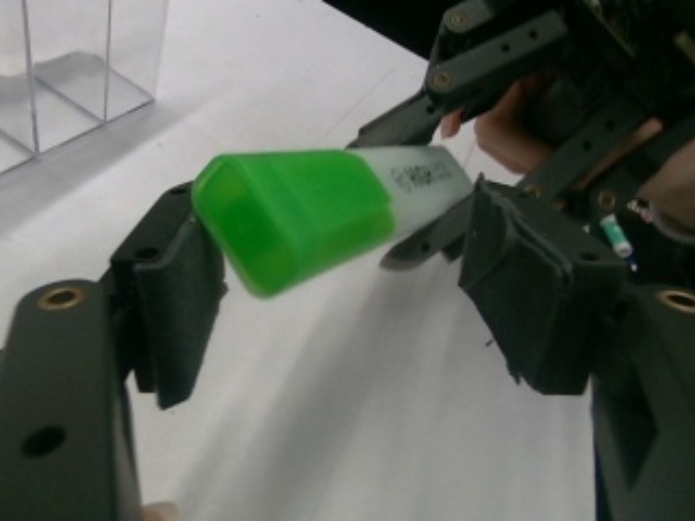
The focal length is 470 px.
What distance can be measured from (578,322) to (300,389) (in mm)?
127

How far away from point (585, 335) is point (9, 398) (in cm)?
8.6

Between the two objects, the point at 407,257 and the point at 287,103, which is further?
the point at 287,103

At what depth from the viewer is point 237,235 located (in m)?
0.09

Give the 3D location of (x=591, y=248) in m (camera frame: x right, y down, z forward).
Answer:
(0.040, -0.002, 0.081)

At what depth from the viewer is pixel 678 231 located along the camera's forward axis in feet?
0.88

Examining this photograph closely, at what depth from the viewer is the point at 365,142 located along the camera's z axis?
14.6 centimetres

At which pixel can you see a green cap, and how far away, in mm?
(298, 218), 87 mm

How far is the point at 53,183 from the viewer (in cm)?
20.1

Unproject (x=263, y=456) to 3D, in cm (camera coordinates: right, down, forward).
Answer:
(-3.0, 6.9, 16.3)

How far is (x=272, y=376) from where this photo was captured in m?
0.18

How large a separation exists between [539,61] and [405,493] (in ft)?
0.52

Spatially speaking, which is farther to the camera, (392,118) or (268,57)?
(268,57)

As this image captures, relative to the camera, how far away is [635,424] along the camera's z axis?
0.234ft

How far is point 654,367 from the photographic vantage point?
65 mm

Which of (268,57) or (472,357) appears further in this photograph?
(268,57)

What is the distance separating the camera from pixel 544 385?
86 mm

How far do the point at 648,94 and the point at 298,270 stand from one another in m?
0.13
